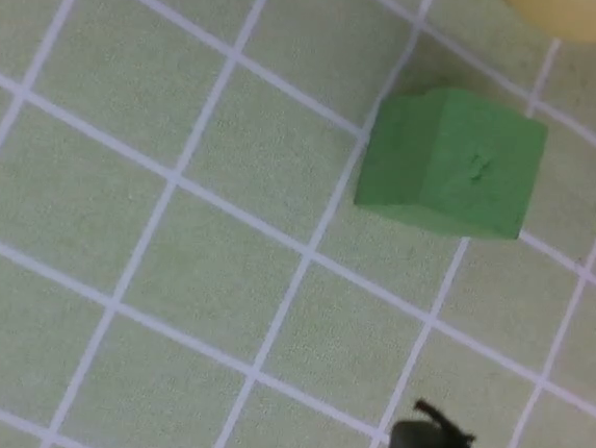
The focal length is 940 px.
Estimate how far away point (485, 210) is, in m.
0.26
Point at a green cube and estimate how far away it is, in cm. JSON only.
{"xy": [456, 147], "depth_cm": 25.6}
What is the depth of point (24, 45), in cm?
24.6
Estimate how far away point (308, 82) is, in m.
0.28
